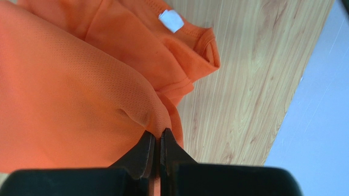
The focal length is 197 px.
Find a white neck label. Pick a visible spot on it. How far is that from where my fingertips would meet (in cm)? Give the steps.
Where the fingertips would meet: pixel (156, 131), depth ≈ 14.9 cm
White neck label: pixel (170, 20), depth ≈ 21.4 cm
Ahead = object depth - fingertip depth = 21.4 - 14.9 = 6.5 cm
Right of the fingertips ≈ 1.6 cm
Down from the fingertips ≈ -11.4 cm
Total distance = √(ahead² + right² + down²) = √(6.5² + 1.6² + (-11.4)²) = 13.2 cm
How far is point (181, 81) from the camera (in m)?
0.252
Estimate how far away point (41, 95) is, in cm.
18.4
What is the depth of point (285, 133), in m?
0.460
